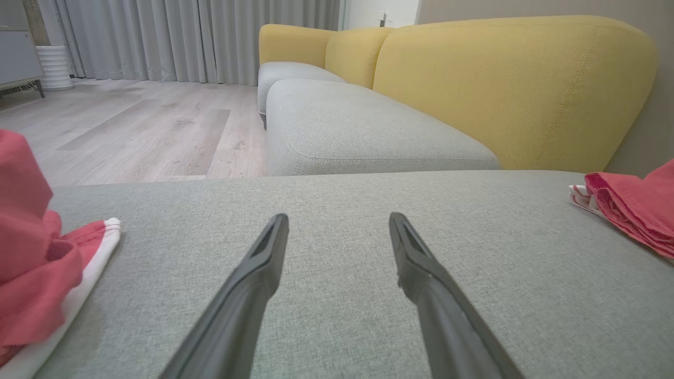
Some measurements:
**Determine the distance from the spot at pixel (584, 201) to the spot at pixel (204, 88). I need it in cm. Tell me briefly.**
Between the spot at pixel (584, 201) and the spot at pixel (204, 88), the distance is 317 cm.

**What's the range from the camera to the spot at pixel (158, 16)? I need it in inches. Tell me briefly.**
In camera coordinates, the spot at pixel (158, 16) has a depth of 101 in.

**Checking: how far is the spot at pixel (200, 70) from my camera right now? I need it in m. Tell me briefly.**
Along the camera's viewing axis, the spot at pixel (200, 70) is 2.91 m out.

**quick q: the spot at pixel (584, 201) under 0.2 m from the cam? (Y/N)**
N

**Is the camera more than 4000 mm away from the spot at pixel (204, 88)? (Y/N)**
N

